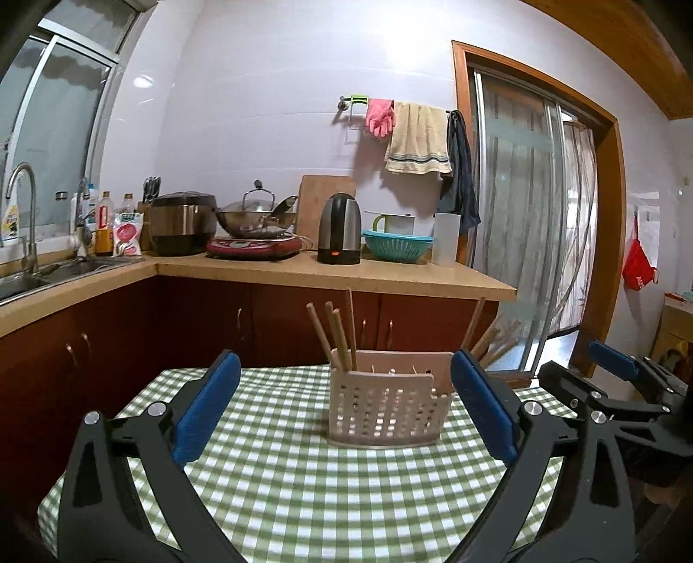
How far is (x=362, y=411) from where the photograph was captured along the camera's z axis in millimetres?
334

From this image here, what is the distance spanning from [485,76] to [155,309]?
2098 millimetres

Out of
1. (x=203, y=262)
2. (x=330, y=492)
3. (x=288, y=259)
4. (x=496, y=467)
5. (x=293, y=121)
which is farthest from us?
(x=293, y=121)

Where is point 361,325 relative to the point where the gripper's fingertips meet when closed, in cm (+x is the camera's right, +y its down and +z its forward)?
(4.1, 9.1, 59.6)

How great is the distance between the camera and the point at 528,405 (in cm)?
6.9

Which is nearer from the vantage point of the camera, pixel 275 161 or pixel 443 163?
pixel 443 163

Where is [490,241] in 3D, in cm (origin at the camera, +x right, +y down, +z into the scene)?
(87.7, -23.6, 144.9)

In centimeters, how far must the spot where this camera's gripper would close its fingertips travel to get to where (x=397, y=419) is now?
27.2

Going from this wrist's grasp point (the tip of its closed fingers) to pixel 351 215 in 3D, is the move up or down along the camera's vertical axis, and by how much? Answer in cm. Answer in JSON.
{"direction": "up", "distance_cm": 23.9}

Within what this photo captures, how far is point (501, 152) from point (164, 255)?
1871 millimetres

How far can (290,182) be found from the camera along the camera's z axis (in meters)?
1.190

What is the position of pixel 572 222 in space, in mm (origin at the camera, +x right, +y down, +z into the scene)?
(1652, -418, 1393)

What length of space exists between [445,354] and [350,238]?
0.551 meters

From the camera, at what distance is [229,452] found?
303 mm

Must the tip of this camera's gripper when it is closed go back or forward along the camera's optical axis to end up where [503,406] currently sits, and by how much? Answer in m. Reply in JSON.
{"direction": "back", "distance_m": 0.056}

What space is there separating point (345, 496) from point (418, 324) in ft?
1.733

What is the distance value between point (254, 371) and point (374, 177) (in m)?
0.978

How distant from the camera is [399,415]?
33.4 centimetres

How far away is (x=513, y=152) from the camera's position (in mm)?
1329

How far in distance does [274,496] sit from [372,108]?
4.239 feet

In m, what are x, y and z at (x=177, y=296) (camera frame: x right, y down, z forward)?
(-0.541, 0.054, 0.734)

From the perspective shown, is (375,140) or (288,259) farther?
(375,140)

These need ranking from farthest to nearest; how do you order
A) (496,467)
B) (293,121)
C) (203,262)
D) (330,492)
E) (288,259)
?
(293,121) > (288,259) > (203,262) > (496,467) > (330,492)

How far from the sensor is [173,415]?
0.221 ft

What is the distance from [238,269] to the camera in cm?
69.7

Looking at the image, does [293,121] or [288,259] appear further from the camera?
[293,121]

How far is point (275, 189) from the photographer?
3.929ft
